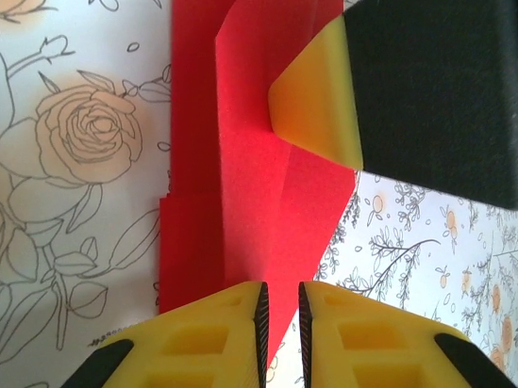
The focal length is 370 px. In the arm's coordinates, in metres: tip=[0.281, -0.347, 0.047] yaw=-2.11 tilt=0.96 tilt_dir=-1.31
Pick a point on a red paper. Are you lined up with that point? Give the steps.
Red paper: pixel (278, 199)
Going straight down, the gripper lands at: (231, 287)
Offset right in the image ≈ 0.018 m
Offset up in the image ≈ 0.027 m
Image right, in the arm's axes = (cos(yaw), sin(yaw)) = (cos(-2.11), sin(-2.11)) = (-0.513, -0.858)
Image up, in the arm's axes = (-sin(yaw), cos(yaw)) = (0.858, -0.513)
Move = offset right × image right + offset up × image up = 0.018 × (-0.513, -0.858) + 0.027 × (0.858, -0.513) = (0.014, -0.029) m
Goal = tip + move = (0.281, -0.347) + (0.014, -0.029) = (0.295, -0.376) m
Length of the move = √(0.014² + (-0.029)²) = 0.032 m
Lined up (within 0.02 m)? 0.032 ≥ 0.02, so no
